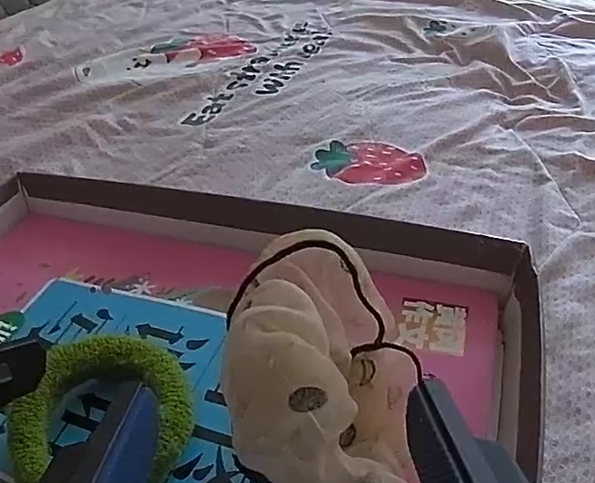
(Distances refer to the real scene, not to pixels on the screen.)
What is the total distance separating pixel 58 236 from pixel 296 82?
0.26 meters

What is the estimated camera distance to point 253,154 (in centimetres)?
38.3

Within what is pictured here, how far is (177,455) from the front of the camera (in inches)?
6.97

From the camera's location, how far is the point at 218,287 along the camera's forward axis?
269 millimetres

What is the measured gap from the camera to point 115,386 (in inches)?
8.28

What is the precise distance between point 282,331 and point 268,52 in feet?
1.47

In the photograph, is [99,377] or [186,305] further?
[186,305]

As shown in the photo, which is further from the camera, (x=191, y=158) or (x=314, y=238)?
(x=191, y=158)

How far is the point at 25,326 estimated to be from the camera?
0.25 meters

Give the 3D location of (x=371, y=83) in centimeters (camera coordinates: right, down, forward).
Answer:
(6.5, -13.8, 47.1)

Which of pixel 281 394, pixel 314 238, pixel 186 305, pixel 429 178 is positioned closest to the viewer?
pixel 281 394

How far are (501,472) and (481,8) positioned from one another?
700 millimetres

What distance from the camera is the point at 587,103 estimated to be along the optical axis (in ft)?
1.47

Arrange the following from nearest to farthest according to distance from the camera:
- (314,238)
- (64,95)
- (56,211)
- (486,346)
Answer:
(314,238) → (486,346) → (56,211) → (64,95)

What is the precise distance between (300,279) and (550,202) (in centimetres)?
23.5

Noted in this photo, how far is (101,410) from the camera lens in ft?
0.68

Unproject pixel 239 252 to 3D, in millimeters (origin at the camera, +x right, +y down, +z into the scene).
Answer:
(-30, 6, 290)

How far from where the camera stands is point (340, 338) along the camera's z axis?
0.15 m

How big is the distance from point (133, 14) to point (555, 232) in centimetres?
60.0

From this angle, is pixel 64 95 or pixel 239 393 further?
pixel 64 95

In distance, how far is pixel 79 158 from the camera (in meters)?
0.39

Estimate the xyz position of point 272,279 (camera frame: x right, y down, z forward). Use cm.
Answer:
(-0.7, 1.1, 16.4)

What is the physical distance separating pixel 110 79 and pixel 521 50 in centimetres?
42.0
